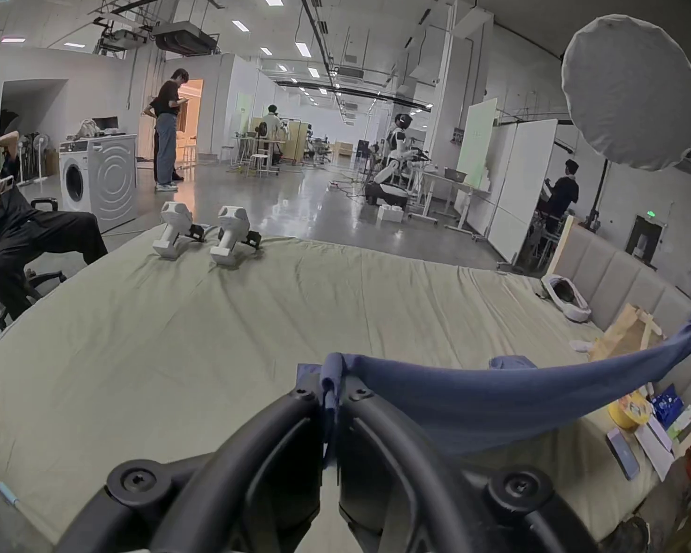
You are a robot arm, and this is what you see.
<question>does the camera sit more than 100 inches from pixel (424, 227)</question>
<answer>yes</answer>
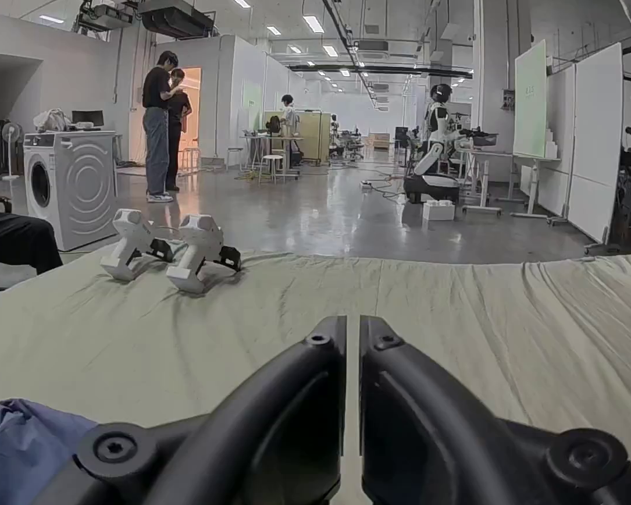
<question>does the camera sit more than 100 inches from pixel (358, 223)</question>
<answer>yes</answer>
